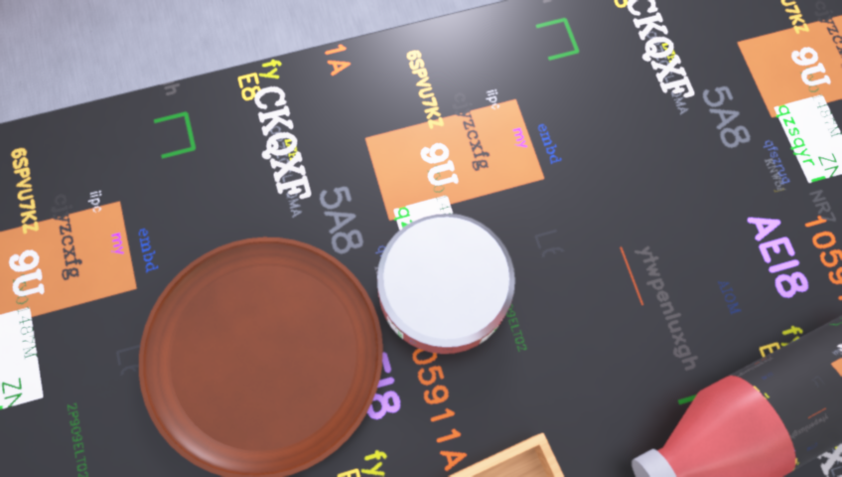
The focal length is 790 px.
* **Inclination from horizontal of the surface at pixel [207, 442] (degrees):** 21
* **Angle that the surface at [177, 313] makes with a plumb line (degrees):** 69
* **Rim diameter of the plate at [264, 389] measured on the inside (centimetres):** 15
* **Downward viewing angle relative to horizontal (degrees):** 73
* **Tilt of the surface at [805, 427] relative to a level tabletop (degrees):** 19
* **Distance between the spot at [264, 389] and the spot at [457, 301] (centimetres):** 13
